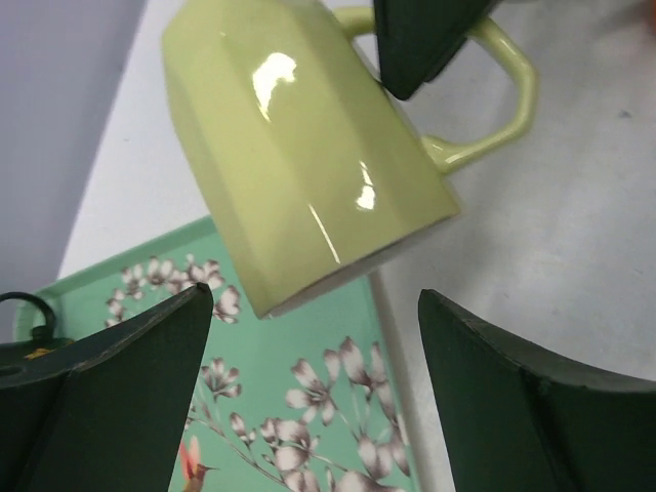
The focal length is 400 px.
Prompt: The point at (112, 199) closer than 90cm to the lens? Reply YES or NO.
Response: YES

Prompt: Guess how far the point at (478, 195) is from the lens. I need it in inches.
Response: 10.6in

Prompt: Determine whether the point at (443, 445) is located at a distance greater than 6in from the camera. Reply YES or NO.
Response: YES

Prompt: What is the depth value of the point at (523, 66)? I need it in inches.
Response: 4.5in

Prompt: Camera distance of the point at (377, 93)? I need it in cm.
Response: 11.9cm

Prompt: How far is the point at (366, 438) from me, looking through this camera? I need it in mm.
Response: 284mm

